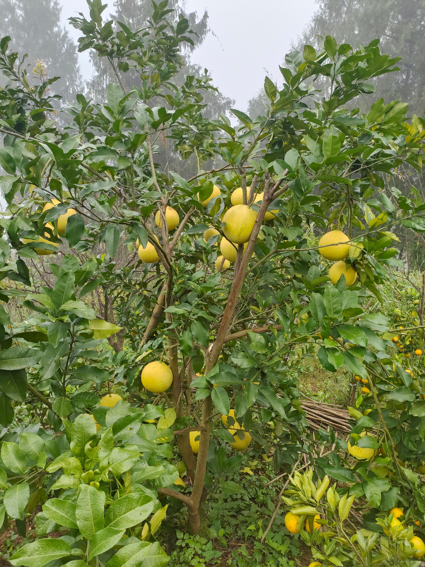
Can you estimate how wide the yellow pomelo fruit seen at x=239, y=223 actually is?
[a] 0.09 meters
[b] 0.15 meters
[b]
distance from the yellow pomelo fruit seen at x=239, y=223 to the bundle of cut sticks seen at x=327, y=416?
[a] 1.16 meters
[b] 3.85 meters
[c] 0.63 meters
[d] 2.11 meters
[d]
